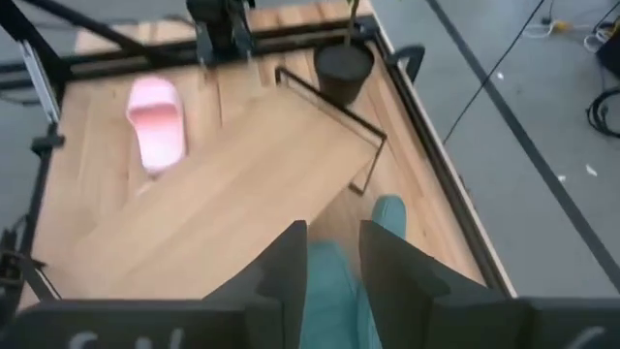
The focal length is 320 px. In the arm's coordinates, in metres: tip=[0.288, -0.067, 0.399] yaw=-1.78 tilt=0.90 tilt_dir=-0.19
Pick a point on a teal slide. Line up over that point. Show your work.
Teal slide: pixel (333, 285)
Spot straight below the gripper: (320, 329)
Gap right in the image ≈ 0.018 m
Gap up in the image ≈ 0.054 m
Image right, in the arm's axes = (cos(yaw), sin(yaw)) = (cos(-1.78), sin(-1.78)) = (-0.208, -0.978)
Image up, in the arm's axes = (-sin(yaw), cos(yaw)) = (0.978, -0.208)
Move = gap right · image right + gap up · image up = 0.018 · (-0.208, -0.978) + 0.054 · (0.978, -0.208) = (0.049, -0.029) m
Goal = tip + move = (0.288, -0.067) + (0.049, -0.029) = (0.337, -0.096) m
Distance to move = √(0.049² + (-0.029)²) = 0.057 m
Already lined up (within 0.02 m)? 0.057 ≥ 0.02, so no
